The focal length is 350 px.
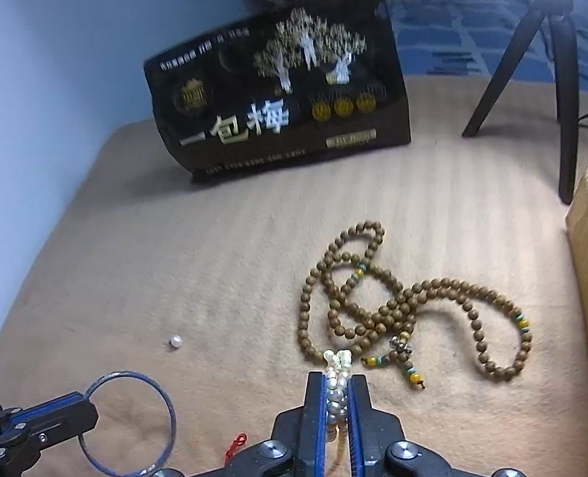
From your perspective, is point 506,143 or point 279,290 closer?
point 279,290

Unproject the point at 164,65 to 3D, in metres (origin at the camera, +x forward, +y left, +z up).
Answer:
(0.292, 0.129, 0.174)

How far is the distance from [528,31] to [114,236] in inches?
18.18

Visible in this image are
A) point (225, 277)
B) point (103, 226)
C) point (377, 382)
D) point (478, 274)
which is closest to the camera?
point (377, 382)

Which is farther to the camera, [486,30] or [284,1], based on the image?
[284,1]

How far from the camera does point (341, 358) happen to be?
12.5 cm

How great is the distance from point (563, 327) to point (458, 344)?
0.236 feet

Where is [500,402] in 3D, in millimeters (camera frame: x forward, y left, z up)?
(147, -112, -87)

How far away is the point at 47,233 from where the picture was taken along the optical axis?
1.517 ft

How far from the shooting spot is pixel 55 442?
124mm

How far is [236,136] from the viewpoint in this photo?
31.5cm

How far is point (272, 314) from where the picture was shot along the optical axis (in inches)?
9.22

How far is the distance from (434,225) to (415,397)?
12.9 cm

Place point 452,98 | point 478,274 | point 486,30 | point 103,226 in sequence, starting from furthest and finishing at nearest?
point 486,30, point 103,226, point 452,98, point 478,274

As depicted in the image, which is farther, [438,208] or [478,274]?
[438,208]

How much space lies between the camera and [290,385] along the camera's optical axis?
0.644 ft

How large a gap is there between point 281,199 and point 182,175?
0.156 metres

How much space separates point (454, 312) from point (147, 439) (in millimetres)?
229

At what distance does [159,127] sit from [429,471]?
35.4cm

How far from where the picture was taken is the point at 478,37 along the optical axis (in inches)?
20.07

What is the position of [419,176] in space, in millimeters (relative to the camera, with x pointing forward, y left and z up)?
(280, -106, 56)

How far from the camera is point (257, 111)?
0.303m

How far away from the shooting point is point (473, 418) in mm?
148
